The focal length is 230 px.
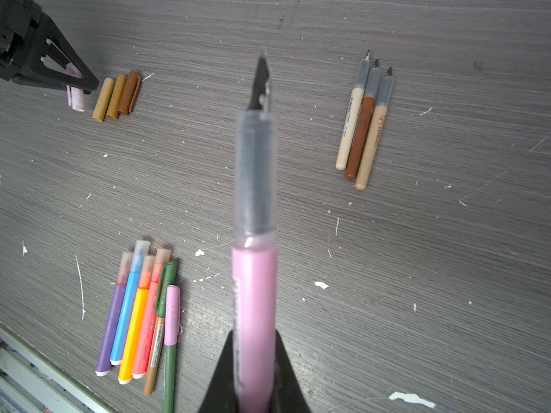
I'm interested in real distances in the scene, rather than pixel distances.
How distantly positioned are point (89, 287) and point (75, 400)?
126mm

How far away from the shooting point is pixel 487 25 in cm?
24.7

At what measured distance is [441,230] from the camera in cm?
22.4

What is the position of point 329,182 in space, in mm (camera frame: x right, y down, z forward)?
(55, -23, 250)

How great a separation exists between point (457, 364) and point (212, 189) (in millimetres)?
277

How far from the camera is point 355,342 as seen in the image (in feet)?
0.728

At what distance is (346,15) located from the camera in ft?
0.907

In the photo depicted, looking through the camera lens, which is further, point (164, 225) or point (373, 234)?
point (164, 225)

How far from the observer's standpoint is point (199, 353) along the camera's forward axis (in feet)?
0.800

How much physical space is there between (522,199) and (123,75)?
469 millimetres

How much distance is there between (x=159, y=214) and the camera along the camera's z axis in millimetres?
281

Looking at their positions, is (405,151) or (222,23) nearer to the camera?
(405,151)

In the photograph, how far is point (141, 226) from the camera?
28.3 cm

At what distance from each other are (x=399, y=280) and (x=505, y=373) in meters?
0.095

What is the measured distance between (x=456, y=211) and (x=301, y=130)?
0.164m

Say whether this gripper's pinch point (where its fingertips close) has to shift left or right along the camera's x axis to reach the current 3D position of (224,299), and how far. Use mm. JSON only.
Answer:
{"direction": "left", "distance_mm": 50}

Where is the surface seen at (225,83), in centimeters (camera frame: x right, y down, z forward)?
(-6.6, -14.6, 29.2)

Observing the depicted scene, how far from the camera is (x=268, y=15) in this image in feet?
0.972

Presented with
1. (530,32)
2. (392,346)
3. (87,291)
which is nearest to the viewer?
(392,346)

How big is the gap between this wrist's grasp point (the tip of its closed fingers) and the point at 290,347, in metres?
0.159

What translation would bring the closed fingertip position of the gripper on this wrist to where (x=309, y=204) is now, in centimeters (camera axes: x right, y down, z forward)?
(4.1, -5.3, 15.5)

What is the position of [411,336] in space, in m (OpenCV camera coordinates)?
(0.120, 0.108, 0.215)

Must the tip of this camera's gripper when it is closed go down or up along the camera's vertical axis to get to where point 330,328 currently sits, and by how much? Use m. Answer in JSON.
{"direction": "down", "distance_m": 0.059}

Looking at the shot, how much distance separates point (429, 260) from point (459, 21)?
8.96 inches

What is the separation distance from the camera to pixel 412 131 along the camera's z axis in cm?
24.2

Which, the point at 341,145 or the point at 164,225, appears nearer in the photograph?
the point at 341,145

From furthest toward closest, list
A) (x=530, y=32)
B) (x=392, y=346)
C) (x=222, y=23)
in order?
(x=222, y=23) → (x=530, y=32) → (x=392, y=346)
